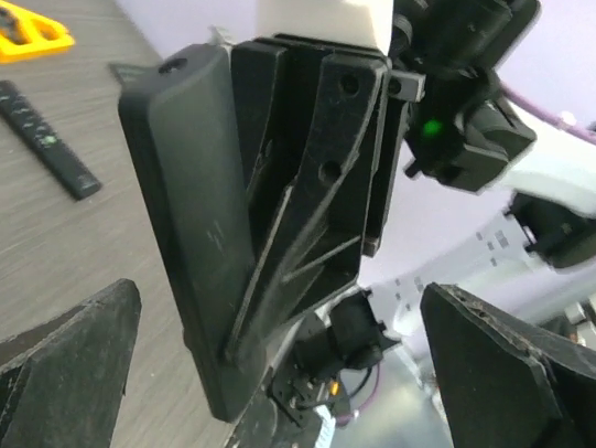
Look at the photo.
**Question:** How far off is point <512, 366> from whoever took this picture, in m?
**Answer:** About 0.09 m

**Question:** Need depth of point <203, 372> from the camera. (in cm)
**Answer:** About 17 cm

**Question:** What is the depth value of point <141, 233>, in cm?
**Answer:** About 57 cm

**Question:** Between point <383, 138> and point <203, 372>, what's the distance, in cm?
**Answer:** About 12 cm

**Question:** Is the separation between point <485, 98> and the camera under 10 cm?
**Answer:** No

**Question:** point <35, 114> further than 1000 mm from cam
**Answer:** No

